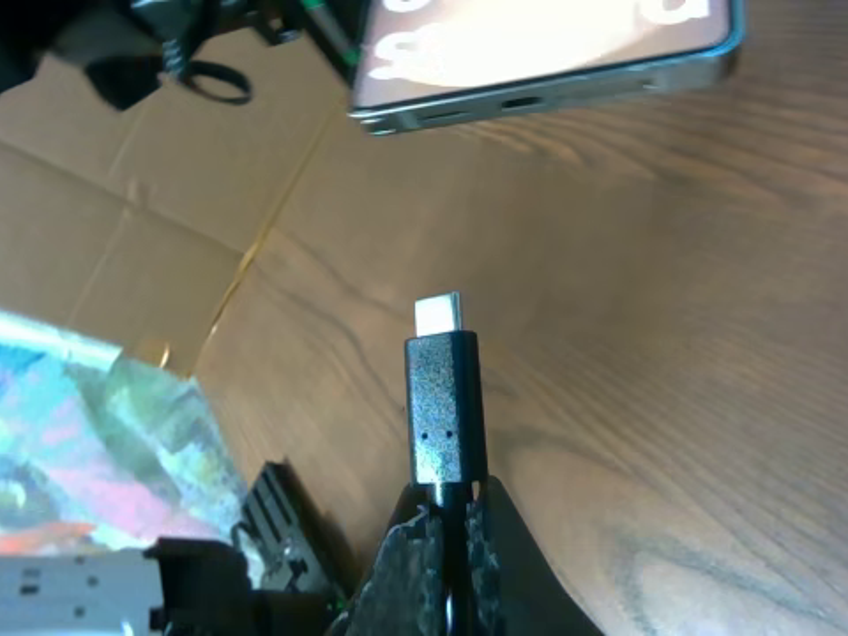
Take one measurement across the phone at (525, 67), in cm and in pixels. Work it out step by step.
Physical size ≈ 7.6 cm
Edges: (359, 67), (730, 67)
Apparent size = 730 - 359 = 371 px
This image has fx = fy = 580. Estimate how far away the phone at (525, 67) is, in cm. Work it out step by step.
Distance from the camera = focal length × physical size / apparent size = 580 × 7.6 / 371 = 11.9 cm
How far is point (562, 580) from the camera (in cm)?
33.8
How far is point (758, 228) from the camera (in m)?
0.332
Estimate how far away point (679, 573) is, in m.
0.295
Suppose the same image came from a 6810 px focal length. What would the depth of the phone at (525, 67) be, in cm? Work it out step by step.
Distance from the camera = focal length × physical size / apparent size = 6810 × 7.6 / 371 = 139.5 cm
